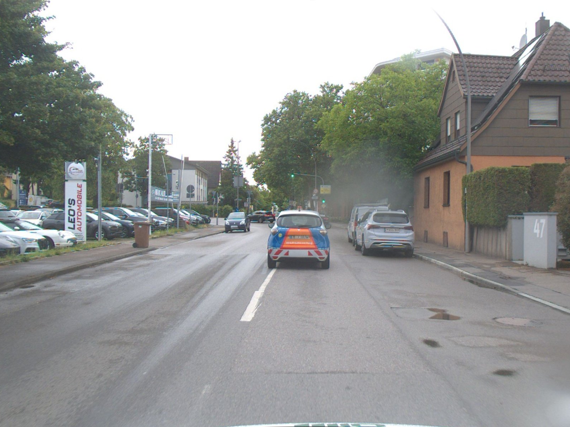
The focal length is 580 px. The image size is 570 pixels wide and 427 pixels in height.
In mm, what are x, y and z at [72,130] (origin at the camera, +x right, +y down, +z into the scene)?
(-4855, -1808, 13361)

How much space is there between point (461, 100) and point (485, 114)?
2856 mm

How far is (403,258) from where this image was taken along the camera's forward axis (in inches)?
787

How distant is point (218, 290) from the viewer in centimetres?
1155

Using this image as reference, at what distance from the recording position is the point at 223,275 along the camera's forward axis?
1406 cm

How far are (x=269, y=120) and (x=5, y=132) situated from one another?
63588 mm

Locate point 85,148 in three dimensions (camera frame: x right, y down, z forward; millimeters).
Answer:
(-4542, -1408, 13310)

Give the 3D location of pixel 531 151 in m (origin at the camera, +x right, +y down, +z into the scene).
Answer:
(9.69, -2.32, 22.22)

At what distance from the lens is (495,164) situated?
1836 centimetres

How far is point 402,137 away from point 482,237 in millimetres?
11838

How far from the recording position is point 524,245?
691 inches

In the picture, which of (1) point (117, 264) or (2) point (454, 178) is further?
(2) point (454, 178)

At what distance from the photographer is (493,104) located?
75.0ft

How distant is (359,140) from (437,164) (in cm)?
896

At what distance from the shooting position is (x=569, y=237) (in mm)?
15788

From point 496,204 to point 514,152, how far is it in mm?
5032

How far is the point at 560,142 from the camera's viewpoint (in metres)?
22.2

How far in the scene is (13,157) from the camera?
14321mm

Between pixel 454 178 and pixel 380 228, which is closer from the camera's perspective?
pixel 380 228

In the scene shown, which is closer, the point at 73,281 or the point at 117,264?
the point at 73,281

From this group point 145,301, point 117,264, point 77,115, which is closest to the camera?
point 145,301

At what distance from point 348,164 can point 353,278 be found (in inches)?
833

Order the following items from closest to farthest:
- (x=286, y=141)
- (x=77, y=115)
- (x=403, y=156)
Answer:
(x=77, y=115) < (x=403, y=156) < (x=286, y=141)
